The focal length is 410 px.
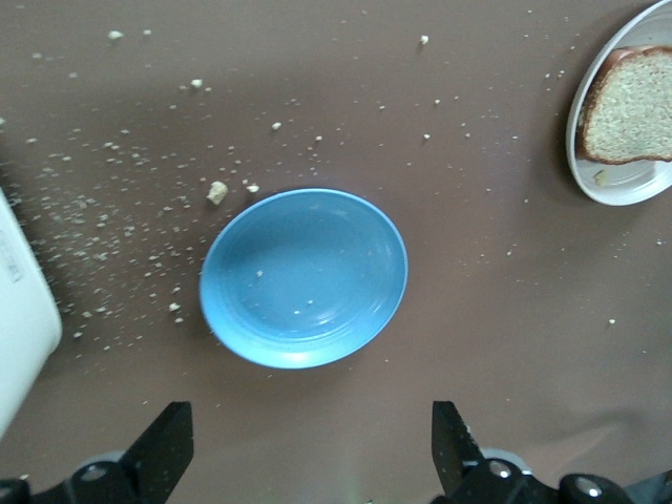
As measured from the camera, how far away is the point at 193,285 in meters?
0.379

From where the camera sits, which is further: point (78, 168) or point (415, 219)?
point (415, 219)

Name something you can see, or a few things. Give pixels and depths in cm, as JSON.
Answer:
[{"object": "blue plate", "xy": [306, 277], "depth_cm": 40.1}]

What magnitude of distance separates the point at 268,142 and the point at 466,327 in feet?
1.074

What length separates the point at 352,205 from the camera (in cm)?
36.0

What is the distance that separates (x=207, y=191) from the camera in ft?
1.122

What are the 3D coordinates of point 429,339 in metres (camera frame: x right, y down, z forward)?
(0.110, 0.101, 0.496)

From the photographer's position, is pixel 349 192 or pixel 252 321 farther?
pixel 252 321

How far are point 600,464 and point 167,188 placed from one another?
904 millimetres

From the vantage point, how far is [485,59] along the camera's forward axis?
35.2 centimetres

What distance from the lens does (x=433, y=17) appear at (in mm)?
324

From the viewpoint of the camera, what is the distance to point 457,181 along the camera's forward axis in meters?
0.401

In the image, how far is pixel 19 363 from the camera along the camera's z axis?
0.923 ft

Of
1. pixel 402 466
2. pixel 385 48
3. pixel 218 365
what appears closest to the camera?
pixel 385 48

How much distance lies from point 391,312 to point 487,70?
244mm

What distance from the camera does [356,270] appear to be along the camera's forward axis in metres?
0.411

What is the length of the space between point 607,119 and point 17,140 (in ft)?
1.632

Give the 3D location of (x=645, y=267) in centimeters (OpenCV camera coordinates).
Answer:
(40.8, 1.4, 53.9)
